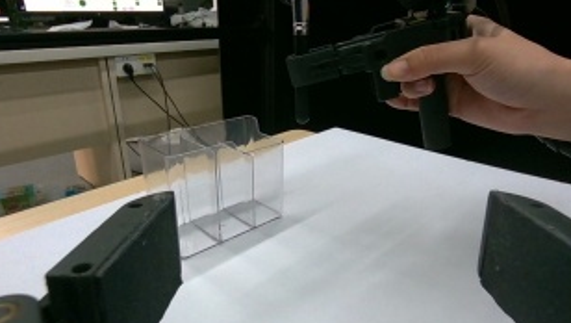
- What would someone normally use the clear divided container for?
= It is normally used to hold and organise small items in separate compartments.
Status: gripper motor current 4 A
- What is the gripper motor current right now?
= The gripper motor current is 4 A.
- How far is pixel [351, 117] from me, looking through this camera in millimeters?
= 1195
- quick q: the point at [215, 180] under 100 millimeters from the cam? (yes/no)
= No.
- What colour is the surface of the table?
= White.
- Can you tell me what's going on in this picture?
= A hand holds a black device above a white-topped table where a clear plastic container with compartments stands, with dark gripper jaws at the edges of the view.
